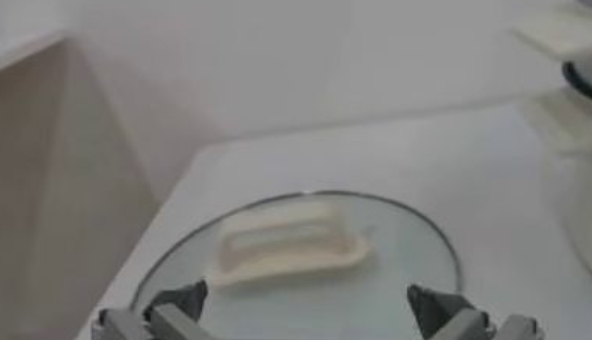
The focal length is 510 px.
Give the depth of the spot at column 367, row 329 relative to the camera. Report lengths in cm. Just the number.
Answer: 38.0
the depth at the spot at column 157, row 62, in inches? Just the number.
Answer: 28.8
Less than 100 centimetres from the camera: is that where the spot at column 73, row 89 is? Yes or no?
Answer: Yes.
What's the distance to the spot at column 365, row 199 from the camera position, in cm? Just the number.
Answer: 53.2
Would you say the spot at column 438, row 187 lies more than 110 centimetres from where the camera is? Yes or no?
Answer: No.
